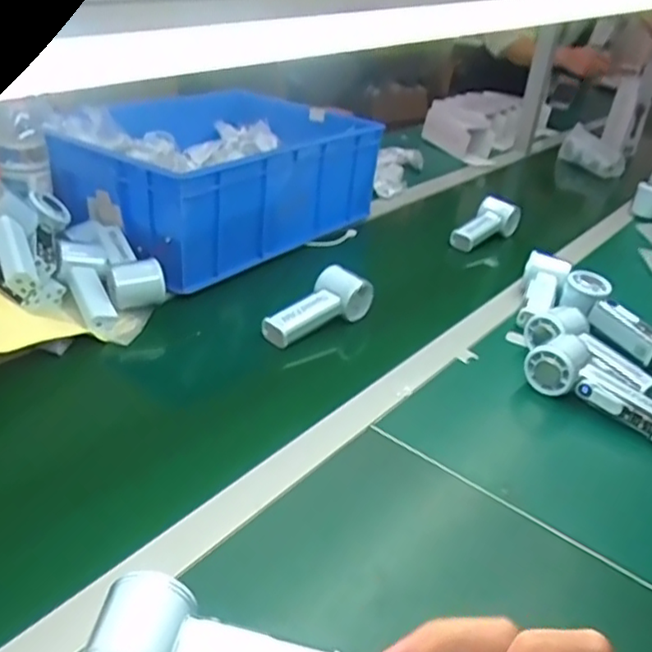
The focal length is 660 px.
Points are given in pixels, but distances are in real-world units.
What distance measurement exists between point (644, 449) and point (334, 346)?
1.260 feet

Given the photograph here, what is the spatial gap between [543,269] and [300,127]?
55.1cm

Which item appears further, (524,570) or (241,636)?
(524,570)

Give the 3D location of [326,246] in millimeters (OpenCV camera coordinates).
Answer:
(1, -133, 1100)

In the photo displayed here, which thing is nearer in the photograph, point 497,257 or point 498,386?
point 498,386

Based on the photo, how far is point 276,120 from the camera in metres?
1.256

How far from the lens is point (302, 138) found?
1233 mm

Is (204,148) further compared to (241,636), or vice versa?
(204,148)

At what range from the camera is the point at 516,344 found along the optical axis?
2.761 ft

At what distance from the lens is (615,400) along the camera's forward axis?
0.708m

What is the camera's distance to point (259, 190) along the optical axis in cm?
93.5

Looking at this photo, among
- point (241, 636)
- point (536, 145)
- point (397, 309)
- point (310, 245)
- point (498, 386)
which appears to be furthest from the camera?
point (536, 145)

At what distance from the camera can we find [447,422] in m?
0.746

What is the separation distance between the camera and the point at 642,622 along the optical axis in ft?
1.695

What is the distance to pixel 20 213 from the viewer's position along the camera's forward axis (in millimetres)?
797

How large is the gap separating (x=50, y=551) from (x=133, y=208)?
0.450 meters

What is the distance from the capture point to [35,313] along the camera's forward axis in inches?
28.56

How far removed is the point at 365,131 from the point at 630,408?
676mm

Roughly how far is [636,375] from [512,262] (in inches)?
21.30

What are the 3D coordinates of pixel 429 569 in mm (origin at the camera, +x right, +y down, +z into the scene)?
(81, 191, 514)

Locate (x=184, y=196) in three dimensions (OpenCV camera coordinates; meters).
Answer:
(-0.177, -0.162, 0.820)

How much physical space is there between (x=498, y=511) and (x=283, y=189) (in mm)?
588

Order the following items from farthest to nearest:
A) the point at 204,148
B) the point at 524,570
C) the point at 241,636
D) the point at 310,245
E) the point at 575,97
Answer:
the point at 575,97 → the point at 204,148 → the point at 310,245 → the point at 524,570 → the point at 241,636
